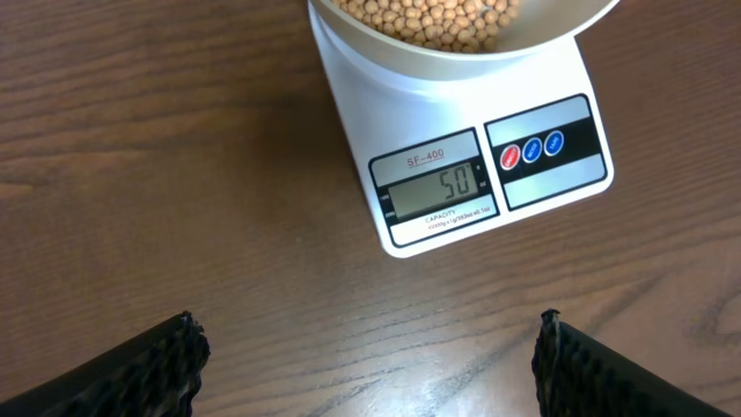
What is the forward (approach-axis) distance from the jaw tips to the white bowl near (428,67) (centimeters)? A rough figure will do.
Around 10 centimeters

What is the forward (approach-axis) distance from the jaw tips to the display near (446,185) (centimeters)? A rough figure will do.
Around 14 centimeters

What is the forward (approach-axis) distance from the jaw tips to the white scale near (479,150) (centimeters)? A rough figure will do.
Around 15 centimeters

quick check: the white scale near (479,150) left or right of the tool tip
Right

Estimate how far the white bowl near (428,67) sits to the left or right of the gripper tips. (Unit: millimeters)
Right by 24 millimeters

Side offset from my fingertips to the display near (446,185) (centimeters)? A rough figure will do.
Right by 4 centimeters

